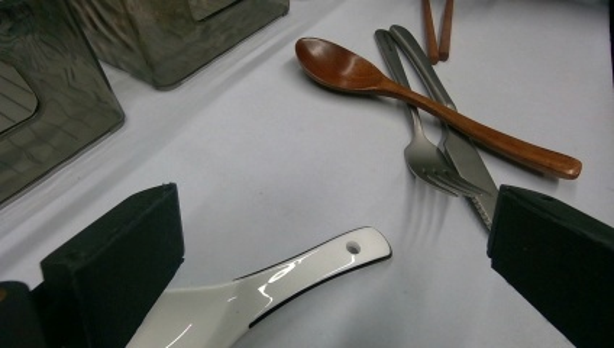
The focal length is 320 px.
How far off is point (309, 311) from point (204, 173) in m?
0.088

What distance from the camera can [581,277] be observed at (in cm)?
6.1

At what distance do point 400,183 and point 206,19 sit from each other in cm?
16.1

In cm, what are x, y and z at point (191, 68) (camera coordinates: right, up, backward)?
(-7.9, 7.2, -21.4)

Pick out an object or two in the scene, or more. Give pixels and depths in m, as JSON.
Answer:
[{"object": "white spoon", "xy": [290, 270], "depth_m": 0.134}]

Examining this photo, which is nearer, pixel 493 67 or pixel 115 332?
pixel 115 332

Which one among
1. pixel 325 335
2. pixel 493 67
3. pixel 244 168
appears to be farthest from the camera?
pixel 493 67

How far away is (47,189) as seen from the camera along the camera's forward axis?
156 millimetres

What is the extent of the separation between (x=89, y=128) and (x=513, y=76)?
0.944ft

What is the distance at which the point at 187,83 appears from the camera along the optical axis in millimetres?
213

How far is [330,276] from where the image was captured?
5.16 inches

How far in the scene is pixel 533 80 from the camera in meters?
0.235

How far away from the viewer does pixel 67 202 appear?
6.00 inches

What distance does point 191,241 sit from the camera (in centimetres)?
14.2

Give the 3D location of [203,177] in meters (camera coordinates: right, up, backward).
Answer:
(-0.054, -0.002, -0.165)

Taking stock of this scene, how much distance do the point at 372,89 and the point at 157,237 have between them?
0.163 metres

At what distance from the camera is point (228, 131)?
0.187m
